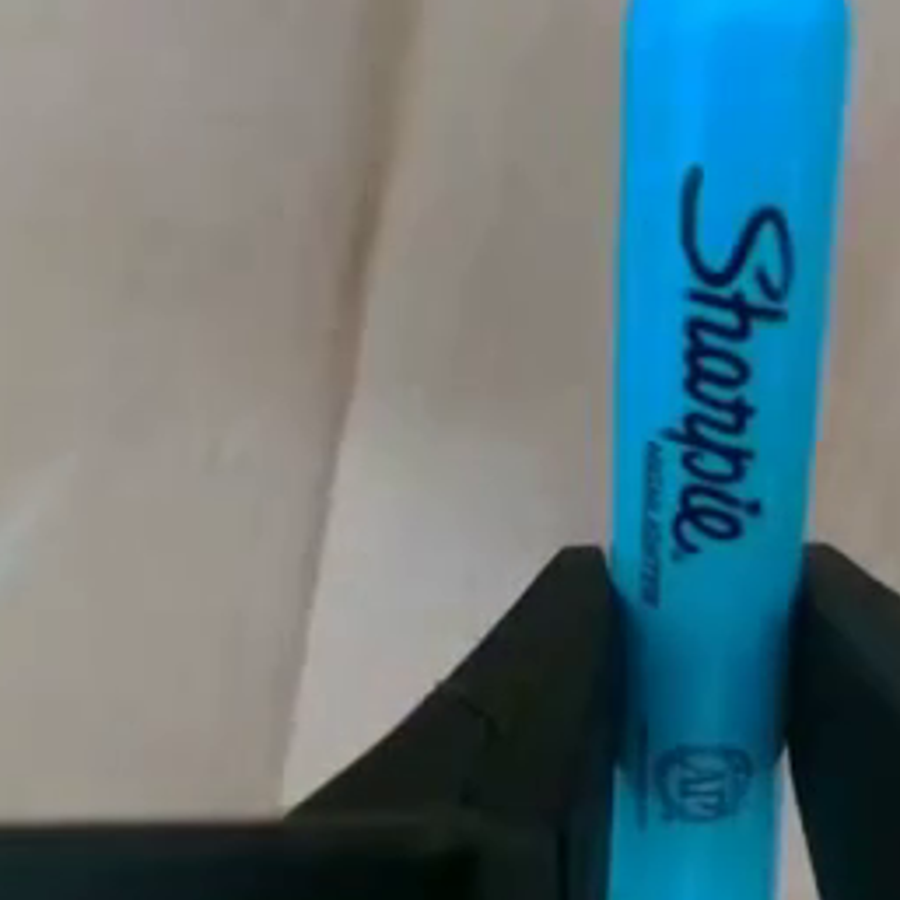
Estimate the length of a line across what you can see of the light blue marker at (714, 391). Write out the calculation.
Real span ~ 1.4 cm
Endpoints: (613, 388), (816, 395)
Apparent span = sqrt((816 - 613)**2 + (395 - 388)**2) = 203 px
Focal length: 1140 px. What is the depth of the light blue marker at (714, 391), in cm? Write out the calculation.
Distance = focal length * real span / apparent span = 1140 * 1.4 / 203 = 7.9 cm
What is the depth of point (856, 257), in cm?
13.8
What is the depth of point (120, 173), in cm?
12.0
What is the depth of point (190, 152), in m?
0.121
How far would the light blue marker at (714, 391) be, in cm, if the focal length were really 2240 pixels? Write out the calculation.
Distance = focal length * real span / apparent span = 2240 * 1.4 / 203 = 15.4 cm
